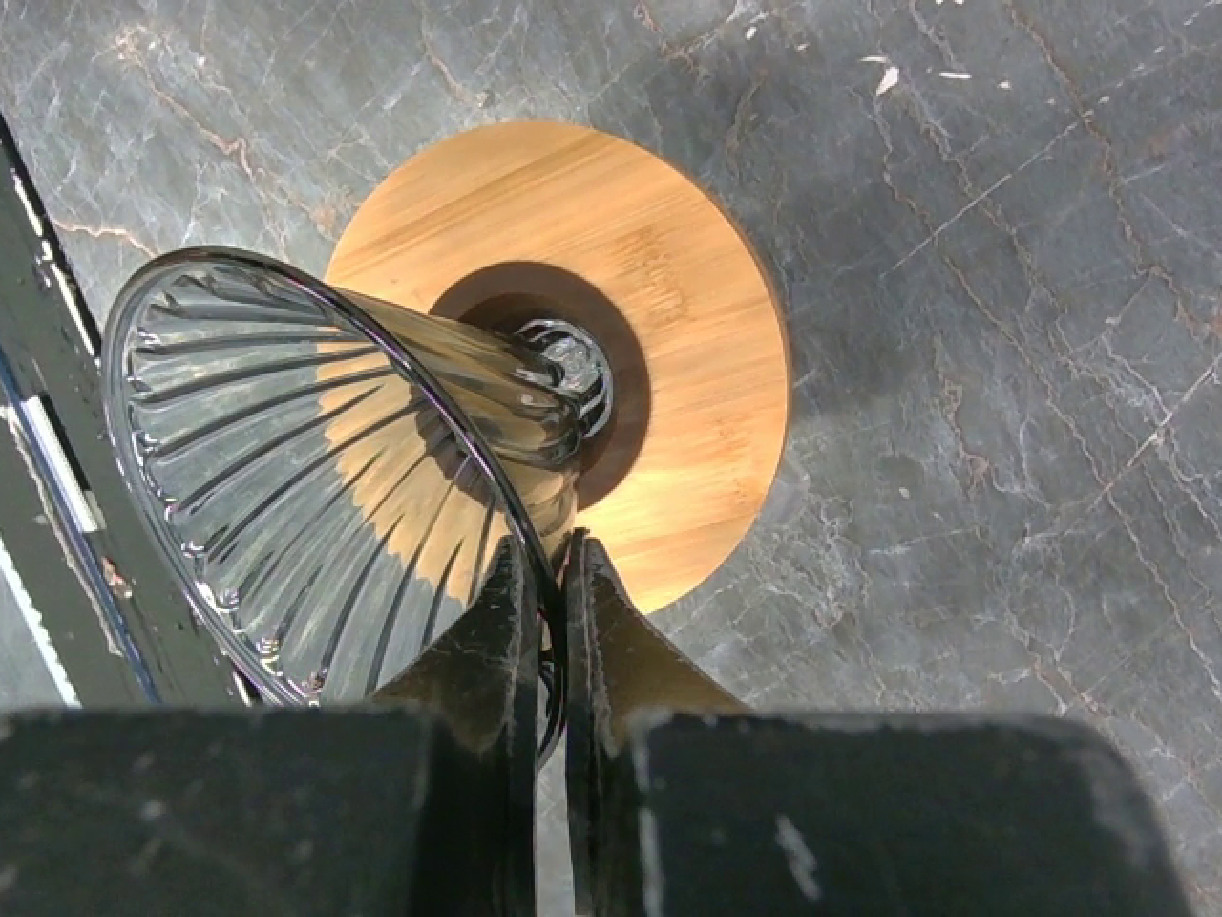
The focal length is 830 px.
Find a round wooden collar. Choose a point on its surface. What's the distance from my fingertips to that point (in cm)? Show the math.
Where the fingertips would meet: pixel (558, 554), depth ≈ 15.0 cm
Round wooden collar: pixel (533, 220), depth ≈ 18.2 cm
Forward = object depth − fingertip depth = 18.2 − 15.0 = 3.2 cm
Right of the fingertips ≈ -0.6 cm
Down from the fingertips ≈ -7.0 cm
Distance = √(forward² + right² + down²) = √(3.2² + (-0.6)² + (-7.0)²) = 7.7 cm
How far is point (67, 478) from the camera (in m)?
0.40
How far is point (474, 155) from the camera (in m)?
0.18
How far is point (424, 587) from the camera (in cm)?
18.6
